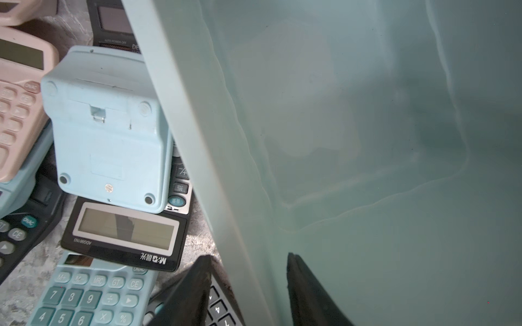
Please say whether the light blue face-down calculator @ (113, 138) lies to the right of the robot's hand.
no

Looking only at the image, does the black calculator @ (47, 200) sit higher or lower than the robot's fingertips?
higher

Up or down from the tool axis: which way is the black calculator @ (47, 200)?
down

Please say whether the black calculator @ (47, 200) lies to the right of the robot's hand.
no

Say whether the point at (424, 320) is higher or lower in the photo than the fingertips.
lower

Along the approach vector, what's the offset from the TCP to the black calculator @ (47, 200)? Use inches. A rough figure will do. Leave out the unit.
5

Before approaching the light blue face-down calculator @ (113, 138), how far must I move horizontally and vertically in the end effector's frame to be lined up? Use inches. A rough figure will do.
left by 5; up by 1

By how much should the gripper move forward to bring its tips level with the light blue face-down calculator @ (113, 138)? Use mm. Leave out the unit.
100

